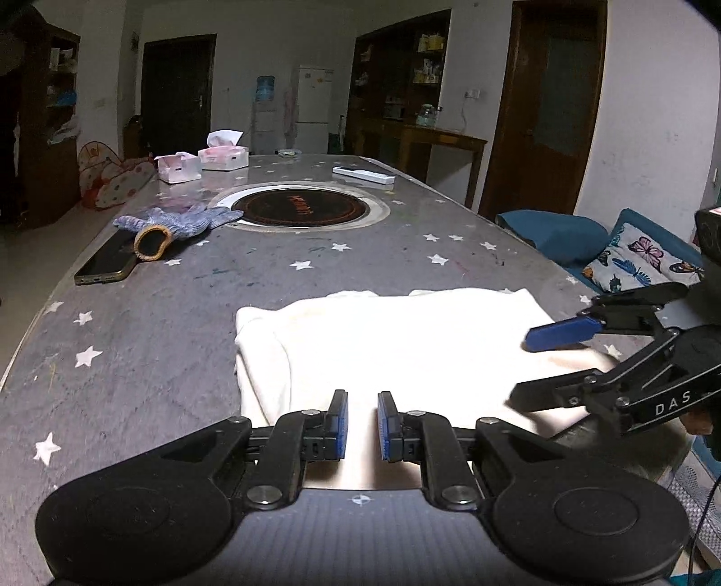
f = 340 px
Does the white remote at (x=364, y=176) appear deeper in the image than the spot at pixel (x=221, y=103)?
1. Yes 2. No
2.
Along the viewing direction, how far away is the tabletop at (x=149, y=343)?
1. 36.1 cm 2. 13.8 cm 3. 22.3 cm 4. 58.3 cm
3.
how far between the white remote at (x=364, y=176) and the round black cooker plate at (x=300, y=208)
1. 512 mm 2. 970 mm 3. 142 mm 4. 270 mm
4.
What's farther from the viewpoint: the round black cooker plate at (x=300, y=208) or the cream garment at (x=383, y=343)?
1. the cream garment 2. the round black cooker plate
2.
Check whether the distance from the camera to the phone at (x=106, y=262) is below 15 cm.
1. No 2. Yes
1.
